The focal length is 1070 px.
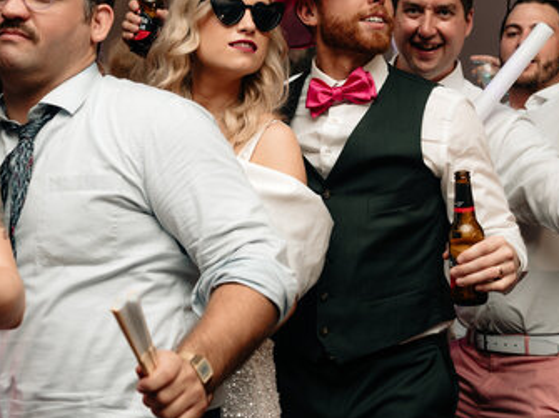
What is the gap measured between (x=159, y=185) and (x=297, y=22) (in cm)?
126

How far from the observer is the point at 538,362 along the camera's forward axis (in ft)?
9.30

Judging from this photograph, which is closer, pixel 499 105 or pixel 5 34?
pixel 5 34

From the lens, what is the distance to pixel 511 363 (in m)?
2.87

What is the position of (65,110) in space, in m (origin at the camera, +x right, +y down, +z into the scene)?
(-0.37, -0.17, 1.82)

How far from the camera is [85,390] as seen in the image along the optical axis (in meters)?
1.68

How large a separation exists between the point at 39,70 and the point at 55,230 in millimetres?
340

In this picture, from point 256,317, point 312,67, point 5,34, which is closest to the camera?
point 256,317

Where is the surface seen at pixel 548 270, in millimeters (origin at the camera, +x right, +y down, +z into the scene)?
(718, 164, 2873)

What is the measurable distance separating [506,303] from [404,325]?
59cm

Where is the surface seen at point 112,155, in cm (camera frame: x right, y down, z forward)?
(-27, -9, 174)

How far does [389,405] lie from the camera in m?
2.36

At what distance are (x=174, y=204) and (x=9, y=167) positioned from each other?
34 centimetres

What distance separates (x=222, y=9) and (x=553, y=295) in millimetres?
1175

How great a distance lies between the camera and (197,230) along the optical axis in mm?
1666

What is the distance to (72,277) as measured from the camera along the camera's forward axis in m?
1.71

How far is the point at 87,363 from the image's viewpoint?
5.53 ft

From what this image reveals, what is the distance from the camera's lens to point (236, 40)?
2.48 meters

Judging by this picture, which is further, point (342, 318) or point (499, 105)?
point (499, 105)

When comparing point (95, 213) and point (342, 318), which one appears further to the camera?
point (342, 318)

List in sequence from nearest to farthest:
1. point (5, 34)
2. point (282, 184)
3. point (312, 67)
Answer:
point (5, 34), point (282, 184), point (312, 67)

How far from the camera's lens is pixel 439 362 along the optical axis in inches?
95.8

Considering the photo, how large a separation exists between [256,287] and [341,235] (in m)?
0.84
